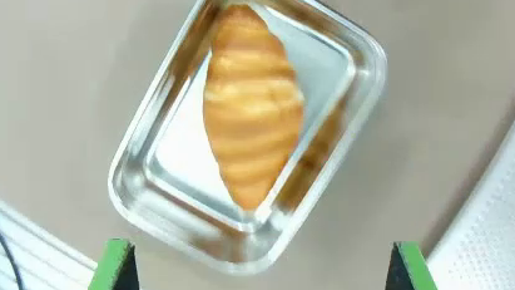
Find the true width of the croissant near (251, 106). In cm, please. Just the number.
6.8
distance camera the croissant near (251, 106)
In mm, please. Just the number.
292
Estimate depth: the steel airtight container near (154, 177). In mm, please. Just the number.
342
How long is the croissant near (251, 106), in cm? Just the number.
14.1
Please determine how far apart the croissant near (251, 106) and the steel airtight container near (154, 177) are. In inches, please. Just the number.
4.2
